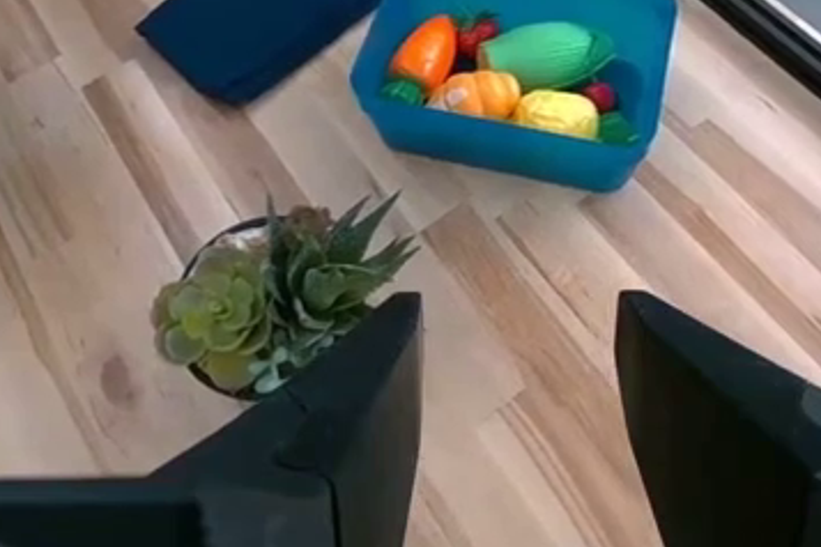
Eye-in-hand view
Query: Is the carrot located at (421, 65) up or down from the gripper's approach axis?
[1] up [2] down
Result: 2
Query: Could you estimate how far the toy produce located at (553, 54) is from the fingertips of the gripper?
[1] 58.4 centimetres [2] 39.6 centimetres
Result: 2
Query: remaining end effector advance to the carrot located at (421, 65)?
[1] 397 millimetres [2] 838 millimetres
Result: 1
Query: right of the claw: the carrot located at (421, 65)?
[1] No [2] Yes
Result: 1
